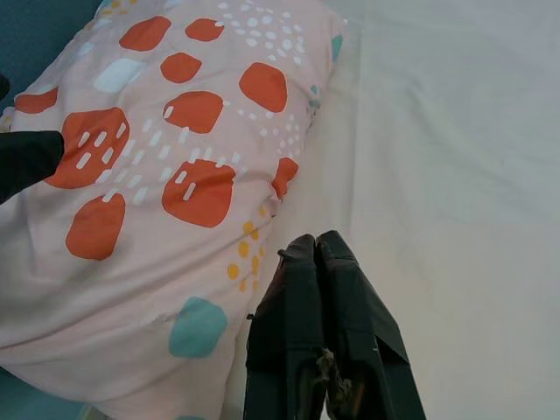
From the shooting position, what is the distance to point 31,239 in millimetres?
298

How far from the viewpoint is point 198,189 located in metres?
0.317

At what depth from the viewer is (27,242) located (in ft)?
0.978

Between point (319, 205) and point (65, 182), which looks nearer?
point (65, 182)

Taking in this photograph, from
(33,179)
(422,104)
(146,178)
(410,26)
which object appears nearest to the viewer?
(33,179)

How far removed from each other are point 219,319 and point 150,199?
118mm

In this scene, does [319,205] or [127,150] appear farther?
[319,205]

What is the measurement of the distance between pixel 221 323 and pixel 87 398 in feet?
0.370

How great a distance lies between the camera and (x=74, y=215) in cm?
28.9

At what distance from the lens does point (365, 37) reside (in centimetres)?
61.9

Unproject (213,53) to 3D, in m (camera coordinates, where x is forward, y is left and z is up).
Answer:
(0.401, 0.074, 0.171)

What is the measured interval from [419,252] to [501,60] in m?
0.359

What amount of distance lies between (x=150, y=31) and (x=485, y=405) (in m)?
0.503

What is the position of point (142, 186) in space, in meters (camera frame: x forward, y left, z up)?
(0.309, 0.119, 0.015)

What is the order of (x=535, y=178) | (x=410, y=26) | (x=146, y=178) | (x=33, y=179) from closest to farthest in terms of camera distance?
(x=33, y=179)
(x=146, y=178)
(x=535, y=178)
(x=410, y=26)

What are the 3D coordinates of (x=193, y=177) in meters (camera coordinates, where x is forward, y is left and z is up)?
(0.315, 0.075, 0.024)

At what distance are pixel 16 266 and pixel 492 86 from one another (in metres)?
0.599

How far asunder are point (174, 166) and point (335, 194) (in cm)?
20.0

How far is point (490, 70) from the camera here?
516 millimetres

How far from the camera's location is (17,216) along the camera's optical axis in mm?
302

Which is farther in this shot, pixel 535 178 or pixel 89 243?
pixel 535 178

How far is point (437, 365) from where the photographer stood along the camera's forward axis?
0.312 metres

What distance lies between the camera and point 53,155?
144 mm
